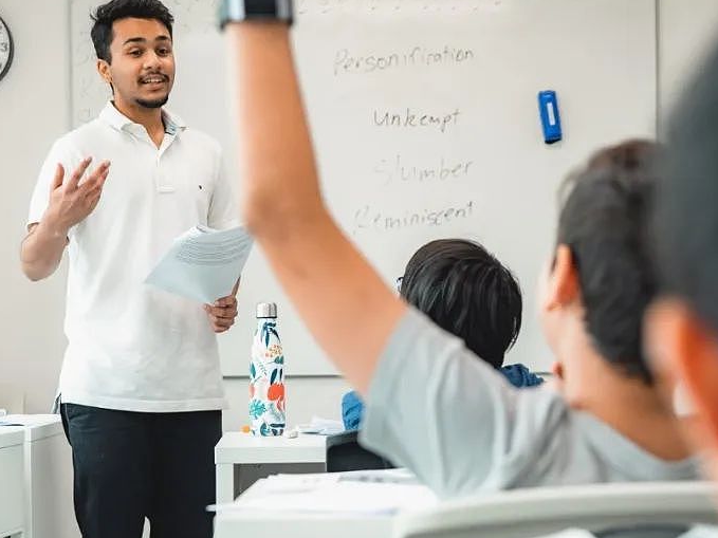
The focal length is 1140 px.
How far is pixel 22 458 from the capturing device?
3.16 meters

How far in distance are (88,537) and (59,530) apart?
137cm

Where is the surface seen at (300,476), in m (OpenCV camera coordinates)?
(-0.09, 0.31, 1.69)

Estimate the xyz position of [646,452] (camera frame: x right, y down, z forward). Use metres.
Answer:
(0.25, 0.16, 0.99)

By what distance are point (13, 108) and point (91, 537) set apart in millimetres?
2118

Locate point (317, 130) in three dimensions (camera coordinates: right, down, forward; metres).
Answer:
(-0.16, -0.53, 4.36)

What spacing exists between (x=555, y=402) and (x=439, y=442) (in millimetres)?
119

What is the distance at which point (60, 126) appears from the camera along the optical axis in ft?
14.3

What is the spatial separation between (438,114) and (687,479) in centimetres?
342

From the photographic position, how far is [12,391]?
4.17 metres

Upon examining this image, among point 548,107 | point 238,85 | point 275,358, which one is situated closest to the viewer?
point 238,85

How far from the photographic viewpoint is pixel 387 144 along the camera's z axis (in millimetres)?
4314

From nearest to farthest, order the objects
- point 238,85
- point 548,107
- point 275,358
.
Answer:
point 238,85 → point 275,358 → point 548,107

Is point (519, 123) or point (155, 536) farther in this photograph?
point (519, 123)

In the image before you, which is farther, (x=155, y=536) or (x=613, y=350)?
(x=155, y=536)

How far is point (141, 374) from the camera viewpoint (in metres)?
2.82

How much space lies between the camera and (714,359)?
36cm

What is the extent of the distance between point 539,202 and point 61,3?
6.47 ft

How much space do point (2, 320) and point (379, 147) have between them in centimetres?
158

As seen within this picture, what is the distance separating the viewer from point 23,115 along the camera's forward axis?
435cm

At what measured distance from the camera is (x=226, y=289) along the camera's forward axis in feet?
9.02

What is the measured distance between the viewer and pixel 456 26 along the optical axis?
171 inches

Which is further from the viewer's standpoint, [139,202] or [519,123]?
[519,123]
